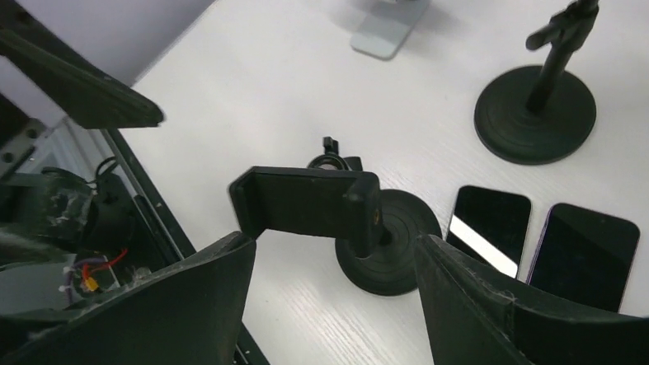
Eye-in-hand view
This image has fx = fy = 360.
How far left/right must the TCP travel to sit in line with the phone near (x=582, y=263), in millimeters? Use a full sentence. Compared with the fingertips, the phone near (x=582, y=263) sits off to the side by 219 mm right.
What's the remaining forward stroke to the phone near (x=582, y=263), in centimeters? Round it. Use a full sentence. Along where the gripper points, the separation between its tips and the phone near (x=582, y=263) is 7 cm.
